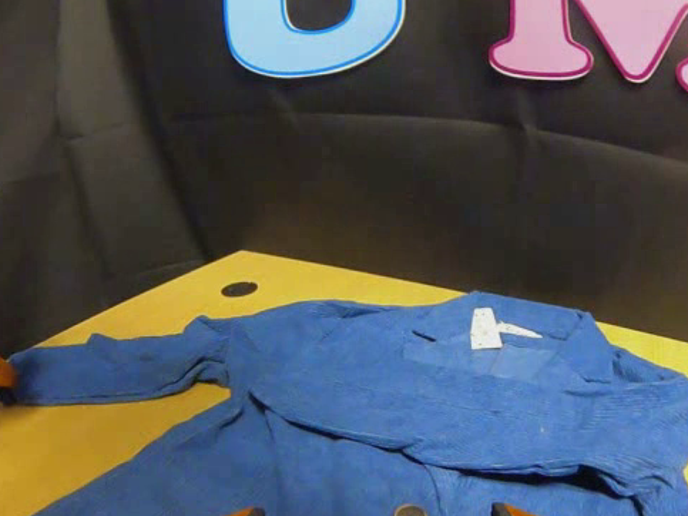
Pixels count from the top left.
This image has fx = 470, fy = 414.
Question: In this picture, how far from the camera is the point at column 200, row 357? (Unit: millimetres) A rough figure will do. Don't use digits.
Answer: Four hundred fifty-eight millimetres

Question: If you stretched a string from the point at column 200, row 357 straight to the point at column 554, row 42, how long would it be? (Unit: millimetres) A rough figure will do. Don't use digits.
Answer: Five hundred forty-seven millimetres

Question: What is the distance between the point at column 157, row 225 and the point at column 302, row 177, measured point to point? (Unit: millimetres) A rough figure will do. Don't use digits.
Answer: Three hundred ninety-six millimetres

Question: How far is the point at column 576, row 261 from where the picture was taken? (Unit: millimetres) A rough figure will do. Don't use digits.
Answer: Five hundred ten millimetres

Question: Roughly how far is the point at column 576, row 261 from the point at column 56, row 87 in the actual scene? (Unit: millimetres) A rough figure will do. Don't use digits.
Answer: One thousand two millimetres

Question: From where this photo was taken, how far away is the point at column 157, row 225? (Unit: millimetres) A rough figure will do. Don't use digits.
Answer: Nine hundred twelve millimetres

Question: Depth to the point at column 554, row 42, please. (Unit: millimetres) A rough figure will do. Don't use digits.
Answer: Four hundred eleven millimetres

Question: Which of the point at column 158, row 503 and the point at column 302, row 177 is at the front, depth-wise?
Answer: The point at column 158, row 503

